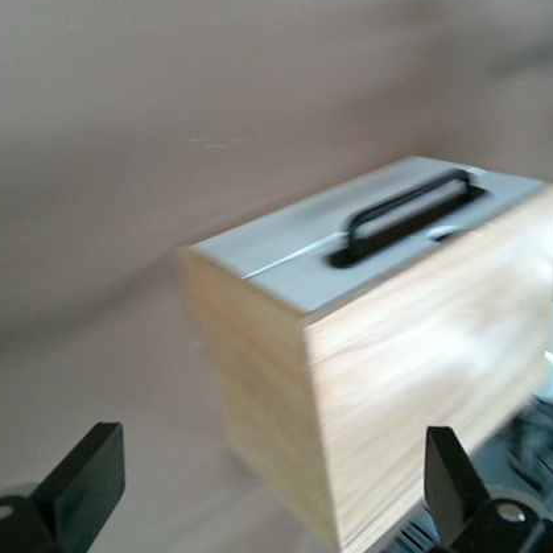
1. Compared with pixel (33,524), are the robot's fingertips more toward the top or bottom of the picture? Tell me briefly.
The robot's fingertips are closer to the top edge than pixel (33,524).
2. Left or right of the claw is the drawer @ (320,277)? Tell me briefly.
Right, no doubt.
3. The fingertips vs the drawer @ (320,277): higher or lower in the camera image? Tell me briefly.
The fingertips are lower in the camera image.
